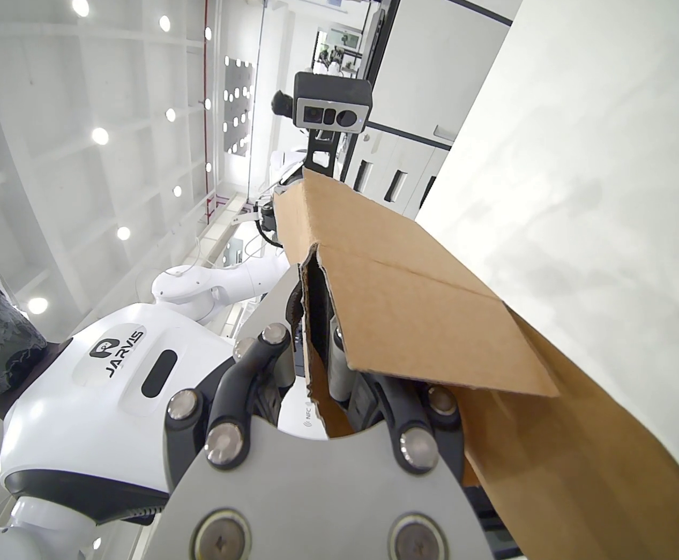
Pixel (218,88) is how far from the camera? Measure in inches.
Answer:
About 203.7 inches.
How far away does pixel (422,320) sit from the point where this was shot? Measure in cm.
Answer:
Around 8.2 centimeters.
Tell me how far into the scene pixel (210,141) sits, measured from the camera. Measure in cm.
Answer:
I'd estimate 561.3 centimeters.
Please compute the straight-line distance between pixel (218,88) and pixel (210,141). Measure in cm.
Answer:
~112.2 centimeters
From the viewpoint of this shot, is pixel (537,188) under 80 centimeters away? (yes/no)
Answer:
yes
